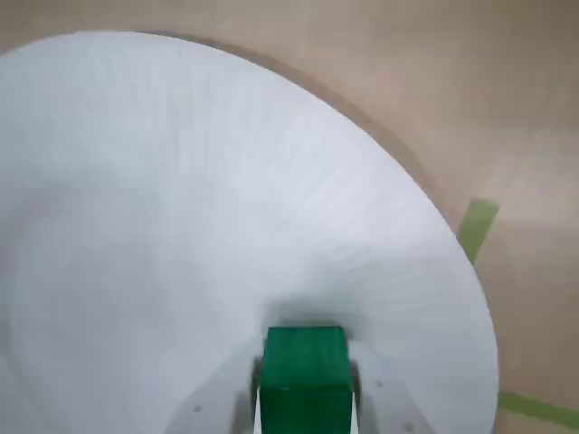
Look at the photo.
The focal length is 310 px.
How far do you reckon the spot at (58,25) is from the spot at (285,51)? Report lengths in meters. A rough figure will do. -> around 0.08 m
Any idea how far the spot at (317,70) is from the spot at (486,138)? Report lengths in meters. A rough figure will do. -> around 0.05 m
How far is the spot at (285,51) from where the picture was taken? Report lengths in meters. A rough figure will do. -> around 0.09 m
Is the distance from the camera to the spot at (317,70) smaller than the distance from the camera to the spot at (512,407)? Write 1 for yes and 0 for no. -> 1
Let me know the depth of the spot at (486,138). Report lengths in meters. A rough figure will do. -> around 0.09 m
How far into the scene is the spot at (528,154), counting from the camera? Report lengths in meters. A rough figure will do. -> around 0.09 m
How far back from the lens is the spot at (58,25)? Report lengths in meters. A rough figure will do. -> around 0.10 m
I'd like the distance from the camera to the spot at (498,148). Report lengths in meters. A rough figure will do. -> around 0.09 m
